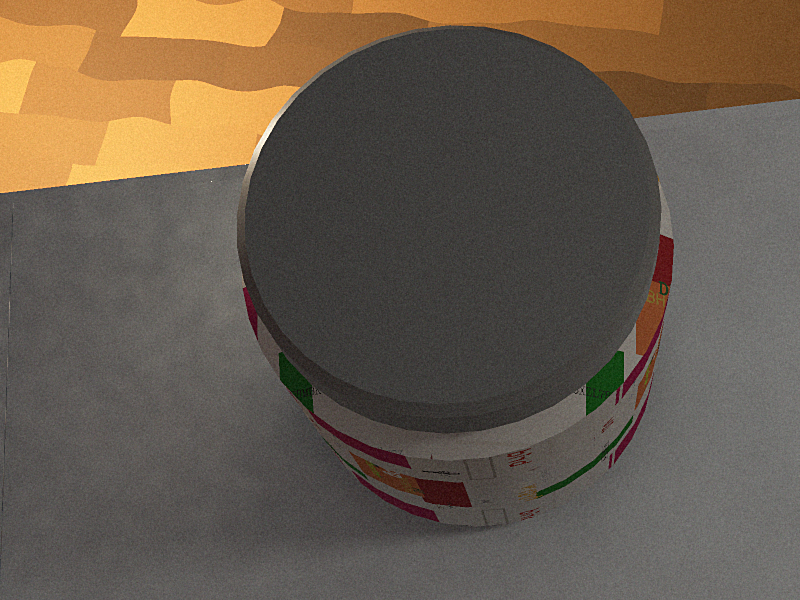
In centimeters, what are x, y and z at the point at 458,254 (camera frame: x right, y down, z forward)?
(1.1, -0.8, 24.0)

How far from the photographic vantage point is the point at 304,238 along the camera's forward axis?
0.24 m

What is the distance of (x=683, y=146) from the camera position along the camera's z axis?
1.131ft

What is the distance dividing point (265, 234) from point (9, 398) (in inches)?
5.11

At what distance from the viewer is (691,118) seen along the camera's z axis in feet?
1.14

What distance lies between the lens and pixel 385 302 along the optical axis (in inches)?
9.39

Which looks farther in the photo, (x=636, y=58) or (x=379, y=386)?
(x=636, y=58)

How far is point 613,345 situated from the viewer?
23.7 centimetres

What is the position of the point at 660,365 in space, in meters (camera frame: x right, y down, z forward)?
(0.064, 0.016, 0.326)

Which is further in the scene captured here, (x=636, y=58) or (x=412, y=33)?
(x=636, y=58)

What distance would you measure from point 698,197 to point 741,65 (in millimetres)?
549

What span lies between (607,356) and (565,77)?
53mm

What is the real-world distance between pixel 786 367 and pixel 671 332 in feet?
0.09

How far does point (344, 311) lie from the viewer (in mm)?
239

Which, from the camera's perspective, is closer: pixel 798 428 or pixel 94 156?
pixel 798 428

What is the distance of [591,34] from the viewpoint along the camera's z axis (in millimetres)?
875

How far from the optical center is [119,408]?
34.0 centimetres

